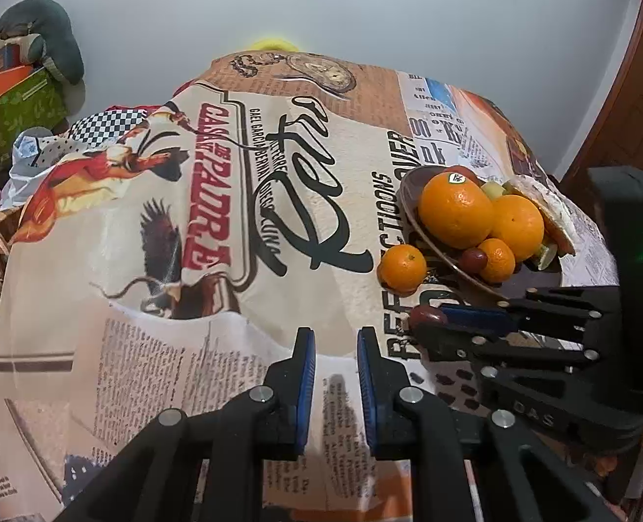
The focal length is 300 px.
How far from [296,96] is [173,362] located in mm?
355

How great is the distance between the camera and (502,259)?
0.680ft

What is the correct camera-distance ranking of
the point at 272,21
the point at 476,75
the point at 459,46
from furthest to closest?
the point at 476,75 > the point at 459,46 > the point at 272,21

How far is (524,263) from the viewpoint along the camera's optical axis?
0.258 meters

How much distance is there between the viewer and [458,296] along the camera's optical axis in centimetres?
21.8

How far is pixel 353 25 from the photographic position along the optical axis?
3.177ft

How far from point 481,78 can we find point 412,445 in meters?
1.688

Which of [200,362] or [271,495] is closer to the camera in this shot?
[271,495]

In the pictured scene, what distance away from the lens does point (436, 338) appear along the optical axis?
0.165m

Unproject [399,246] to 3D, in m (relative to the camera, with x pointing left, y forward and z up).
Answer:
(-0.056, 0.210, 0.011)

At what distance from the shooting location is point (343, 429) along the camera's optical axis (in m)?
0.143

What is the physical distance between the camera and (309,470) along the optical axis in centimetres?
11.2

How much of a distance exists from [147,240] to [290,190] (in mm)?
126

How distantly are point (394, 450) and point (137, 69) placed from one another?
57.53 inches

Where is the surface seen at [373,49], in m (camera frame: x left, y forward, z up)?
(-0.213, 1.065, 0.917)

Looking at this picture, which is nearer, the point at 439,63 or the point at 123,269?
the point at 123,269

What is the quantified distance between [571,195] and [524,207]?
220.3cm

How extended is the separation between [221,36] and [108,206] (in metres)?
1.163

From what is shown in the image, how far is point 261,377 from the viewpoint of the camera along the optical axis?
139 mm

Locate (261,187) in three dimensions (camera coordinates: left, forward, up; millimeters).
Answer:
(53, 256, 64)

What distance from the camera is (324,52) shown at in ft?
3.470

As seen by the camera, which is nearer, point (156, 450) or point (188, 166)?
point (156, 450)

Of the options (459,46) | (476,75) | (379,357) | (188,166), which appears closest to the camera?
(379,357)
